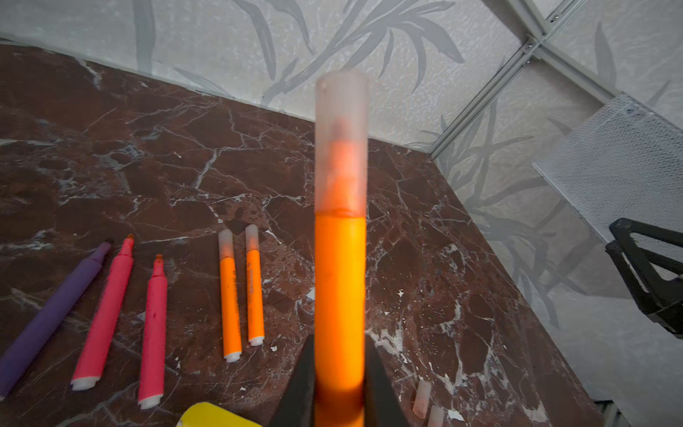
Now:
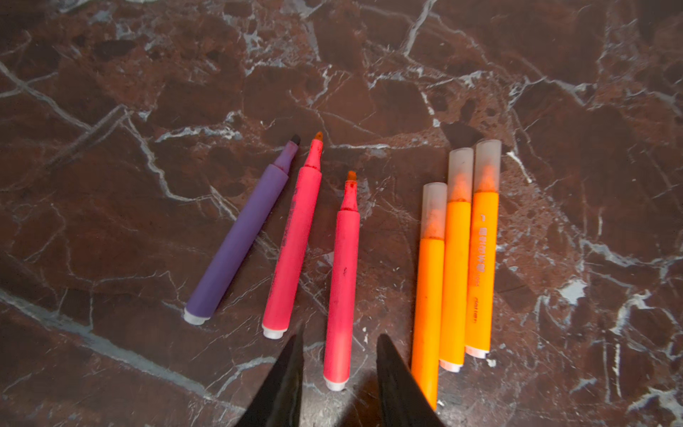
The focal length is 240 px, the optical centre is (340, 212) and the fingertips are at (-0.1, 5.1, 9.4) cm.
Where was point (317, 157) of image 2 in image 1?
[129, 249]
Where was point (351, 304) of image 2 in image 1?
[161, 337]
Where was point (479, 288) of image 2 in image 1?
[252, 303]
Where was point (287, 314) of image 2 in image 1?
[100, 365]
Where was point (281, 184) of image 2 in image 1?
[94, 272]
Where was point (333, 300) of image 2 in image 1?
[146, 339]
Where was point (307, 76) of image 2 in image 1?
[119, 202]
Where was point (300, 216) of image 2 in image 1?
[113, 288]
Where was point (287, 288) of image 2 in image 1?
[101, 342]
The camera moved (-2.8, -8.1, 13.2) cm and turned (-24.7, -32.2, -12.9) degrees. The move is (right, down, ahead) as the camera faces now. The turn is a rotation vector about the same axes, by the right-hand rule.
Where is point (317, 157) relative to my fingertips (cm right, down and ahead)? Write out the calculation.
In image 1: (129, 249)
Lens distortion: small, but non-square pixels can throw off triangulation
Depth by eye ≈ 15.6 cm
Right of the camera ≈ -1.5 cm
Down from the camera ≈ -3.4 cm
From the fingertips = (right, down, depth) - fingertips = (-1.5, -3.4, 15.6) - (-0.1, 5.1, 9.4) = (-1.4, -8.5, 6.2) cm
If I closed now, would that point be between the fingertips? no
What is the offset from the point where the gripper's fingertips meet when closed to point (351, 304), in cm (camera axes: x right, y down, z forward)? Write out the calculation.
In image 1: (161, 337)
Lens distortion: small
Corrected for the turn = (161, 337) rotated by (24.7, 32.2, 12.9) degrees = (321, 192)
Shift in y = 192 - 304 = -112 px
Pixels from centre = 192 - 212 = -20 px
Depth = (focal length · move down - pixels from centre · move ahead) / shift = (240 · (-8.1) - (-20) · 13.2) / (-112) = (-1944 - (-264)) / (-112) = -1680 / (-112) = 15.0 cm
Right of the camera ≈ 0.7 cm
Down from the camera ≈ 5.4 cm
From the fingertips = (right, down, depth) - fingertips = (0.7, 5.4, 15.0) - (-0.1, 5.1, 9.4) = (0.8, 0.3, 5.6) cm
If I closed now, would that point be between the fingertips? no
